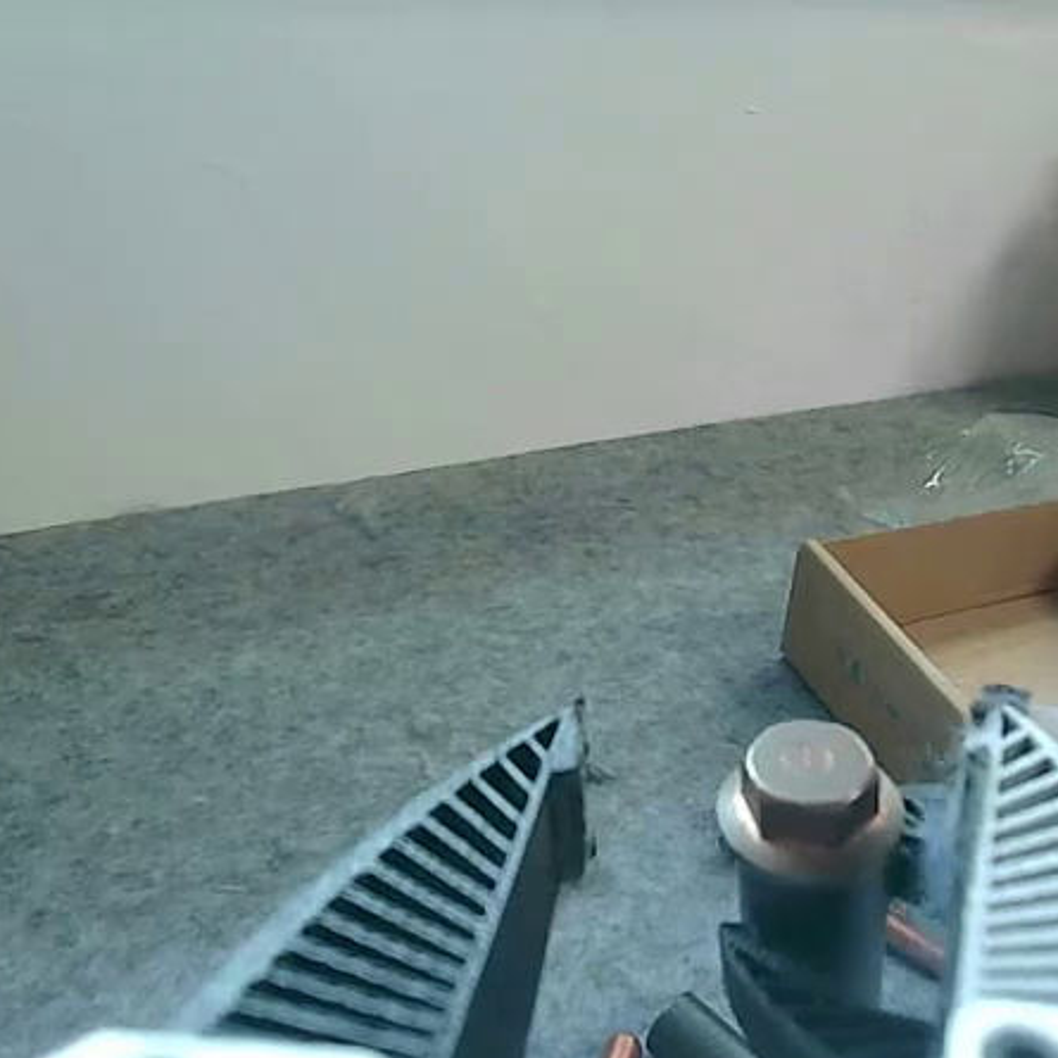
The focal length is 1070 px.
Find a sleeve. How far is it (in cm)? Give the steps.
Position in the image: (809, 916)
Opposite edges: (789, 959), (822, 721)
Apparent size = √((822 − 789)² + (959 − 721)²) = 240 px
Actual size ≈ 2.8 cm
Depth = focal length × actual size / apparent size = 1070 × 2.8 / 240 = 12.5 cm
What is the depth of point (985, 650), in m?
0.42
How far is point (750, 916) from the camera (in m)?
0.13
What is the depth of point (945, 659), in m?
0.41
